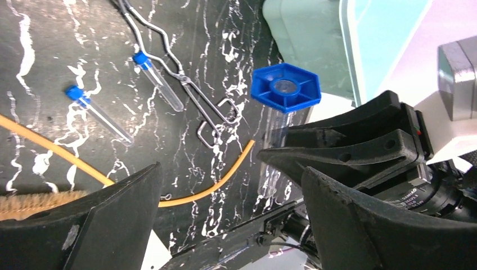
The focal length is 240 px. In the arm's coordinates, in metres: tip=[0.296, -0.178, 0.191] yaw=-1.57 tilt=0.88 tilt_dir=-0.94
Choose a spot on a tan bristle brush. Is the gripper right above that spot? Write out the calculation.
Tan bristle brush: pixel (20, 206)
Spot straight below the gripper: (120, 107)
Offset right in the picture ≈ -0.105 m
Offset up in the picture ≈ -0.065 m
Picture right, in the arm's axes = (cos(yaw), sin(yaw)) = (cos(-1.57), sin(-1.57)) = (0.001, -1.000)
Picture up, in the arm's axes = (-sin(yaw), cos(yaw)) = (1.000, 0.001)
Move = offset right * picture right + offset up * picture up = -0.105 * (0.001, -1.000) + (-0.065) * (1.000, 0.001) = (-0.065, 0.105) m
New position = tip + move = (0.296, -0.178) + (-0.065, 0.105) = (0.231, -0.073) m
Length of the move = sqrt((-0.065)^2 + 0.105^2) = 0.123 m
Lined up (within 0.02 m)? 0.123 >= 0.02, so no
